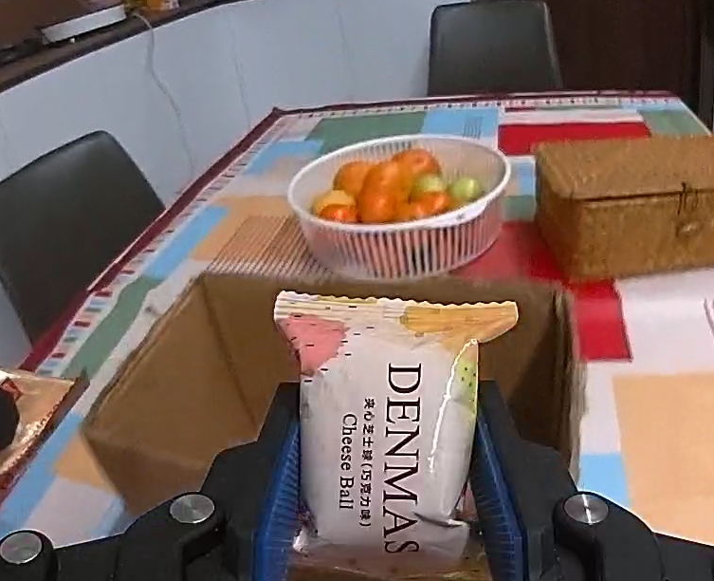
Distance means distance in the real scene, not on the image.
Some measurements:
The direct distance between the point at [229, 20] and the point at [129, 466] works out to 205.4 centimetres.
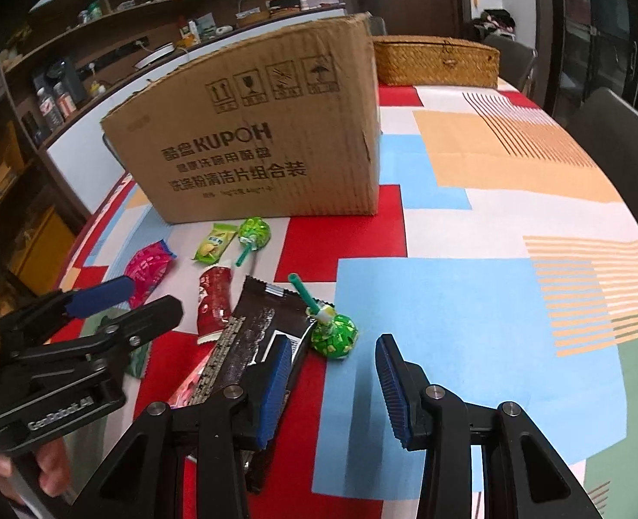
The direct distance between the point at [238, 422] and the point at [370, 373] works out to 9.2 centimetres.
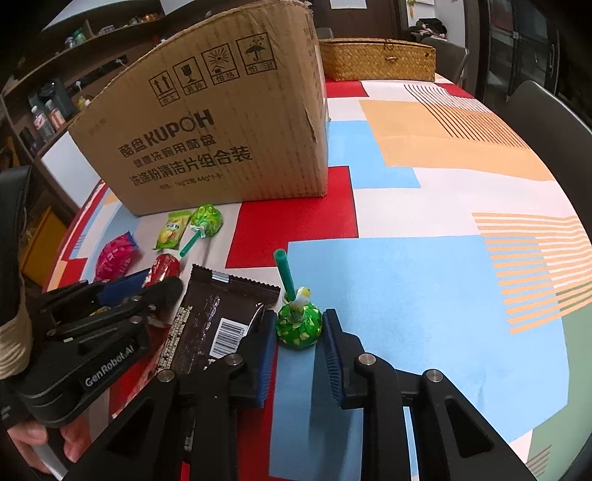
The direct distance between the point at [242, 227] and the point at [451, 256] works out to 16.0 centimetres.
